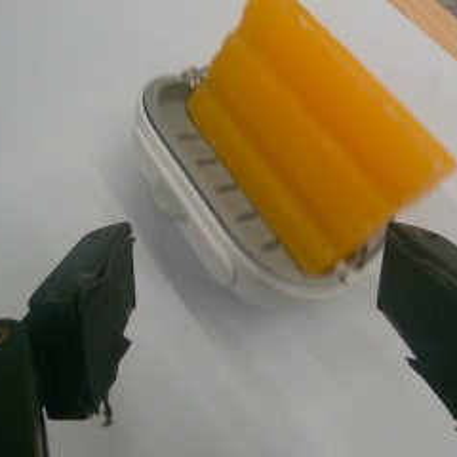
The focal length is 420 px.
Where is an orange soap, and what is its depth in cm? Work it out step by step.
Pixel: (330, 157)
Endpoints: (239, 182), (367, 71)
Size in pixels = sqrt((367 - 239)**2 + (182 - 71)**2) = 169 px
Physical size ~ 7.0 cm
Distance from the camera = focal length * physical size / size in pixels = 420 * 7.0 / 169 = 17.4 cm
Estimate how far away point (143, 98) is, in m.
0.197
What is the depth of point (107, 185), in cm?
23.1
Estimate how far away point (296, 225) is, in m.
0.178
